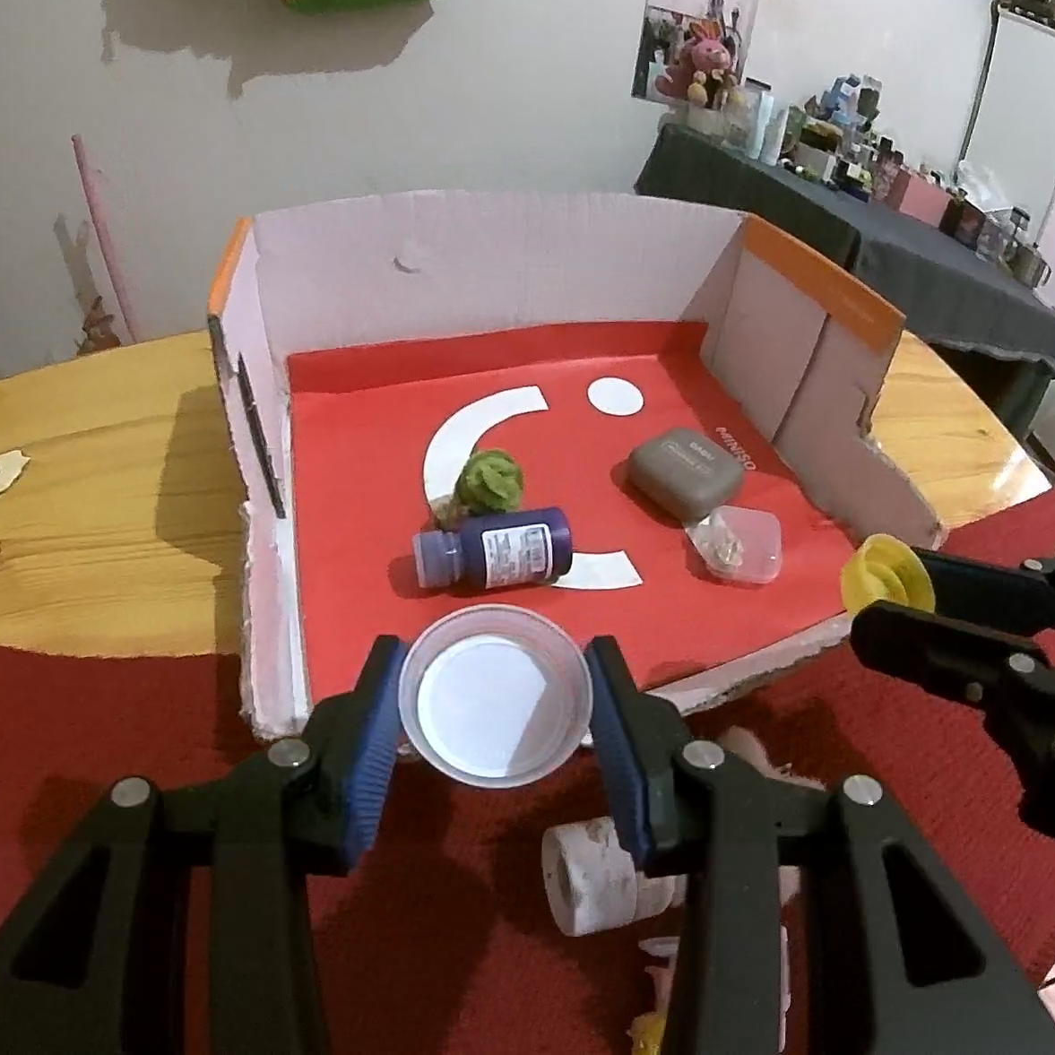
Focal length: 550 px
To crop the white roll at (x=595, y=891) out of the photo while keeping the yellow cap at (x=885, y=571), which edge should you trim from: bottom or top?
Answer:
bottom
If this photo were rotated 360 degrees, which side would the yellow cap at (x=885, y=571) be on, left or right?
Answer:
right
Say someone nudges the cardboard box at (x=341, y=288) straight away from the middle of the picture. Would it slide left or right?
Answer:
left
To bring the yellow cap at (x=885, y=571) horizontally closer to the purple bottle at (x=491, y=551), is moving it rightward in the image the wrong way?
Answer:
yes
